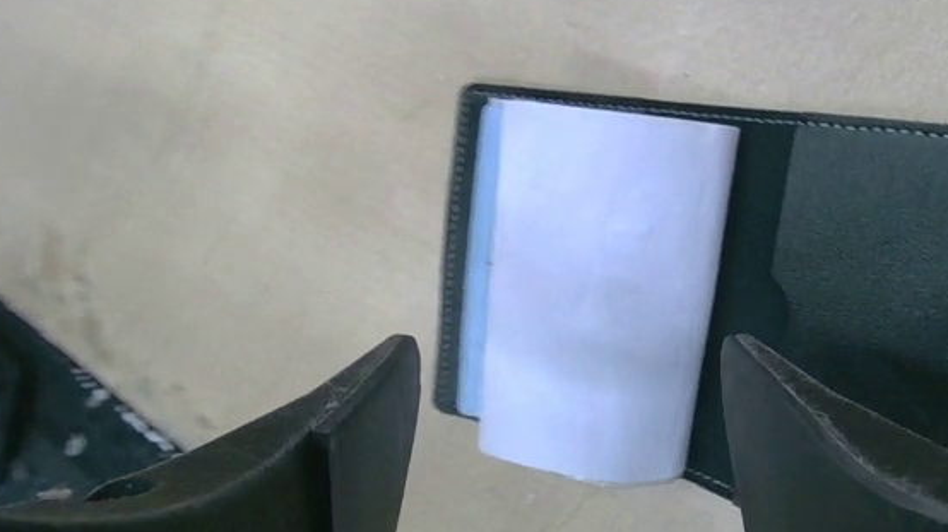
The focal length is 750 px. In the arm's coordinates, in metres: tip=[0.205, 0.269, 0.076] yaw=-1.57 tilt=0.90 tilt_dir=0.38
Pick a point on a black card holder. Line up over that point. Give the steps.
Black card holder: at (892, 214)
Where the gripper would land: (645, 321)
Gap right in the picture ≈ 0.057 m
Gap up in the picture ≈ 0.028 m
Picture right, in the arm's axes = (cos(yaw), sin(yaw)) = (cos(-1.57), sin(-1.57)) = (0.001, -1.000)
Picture up, in the arm's axes = (-sin(yaw), cos(yaw)) = (1.000, 0.001)
Move = gap right × picture right + gap up × picture up = 0.057 × (0.001, -1.000) + 0.028 × (1.000, 0.001) = (0.028, -0.057) m
Target = tip + move = (0.205, 0.269) + (0.028, -0.057) = (0.233, 0.212) m
Distance to move = √(0.028² + (-0.057)²) = 0.064 m
Lined up already (within 0.02 m)? 0.064 ≥ 0.02, so no
